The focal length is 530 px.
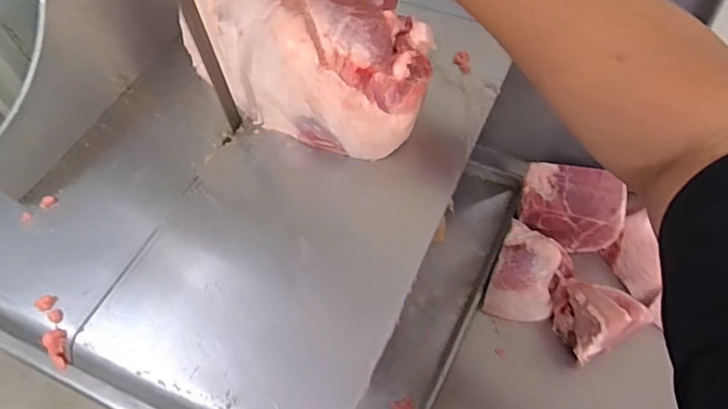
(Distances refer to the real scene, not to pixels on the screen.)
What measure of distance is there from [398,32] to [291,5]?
79 millimetres

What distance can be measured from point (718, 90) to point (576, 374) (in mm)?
500

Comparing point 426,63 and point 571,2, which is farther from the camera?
point 426,63

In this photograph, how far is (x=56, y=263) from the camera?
1.295 feet

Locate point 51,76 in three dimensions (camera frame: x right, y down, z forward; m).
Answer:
(-0.234, -0.096, 0.414)

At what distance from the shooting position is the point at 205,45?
15.13 inches

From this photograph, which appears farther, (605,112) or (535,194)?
(535,194)

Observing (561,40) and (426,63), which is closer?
(561,40)

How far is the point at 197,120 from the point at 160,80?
67 millimetres

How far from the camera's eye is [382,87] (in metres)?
0.373

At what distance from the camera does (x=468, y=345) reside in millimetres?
701

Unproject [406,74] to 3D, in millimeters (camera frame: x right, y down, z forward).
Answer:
(31, -92, 373)

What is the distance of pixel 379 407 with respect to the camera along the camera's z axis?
25.08 inches

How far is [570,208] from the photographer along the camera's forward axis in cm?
69.8

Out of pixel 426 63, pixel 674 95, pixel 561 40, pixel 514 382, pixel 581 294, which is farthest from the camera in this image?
pixel 514 382

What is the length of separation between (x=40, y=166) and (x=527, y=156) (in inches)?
25.51

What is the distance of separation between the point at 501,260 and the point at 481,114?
0.307 metres

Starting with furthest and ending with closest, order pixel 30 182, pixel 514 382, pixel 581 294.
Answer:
pixel 514 382 → pixel 581 294 → pixel 30 182

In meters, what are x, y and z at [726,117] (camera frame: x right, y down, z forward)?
(0.189, -0.045, 0.263)

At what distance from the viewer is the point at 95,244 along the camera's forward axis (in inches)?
15.84

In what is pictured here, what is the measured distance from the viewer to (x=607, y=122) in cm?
30.6

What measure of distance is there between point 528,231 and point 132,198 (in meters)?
0.504

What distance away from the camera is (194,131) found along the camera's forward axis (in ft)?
1.477
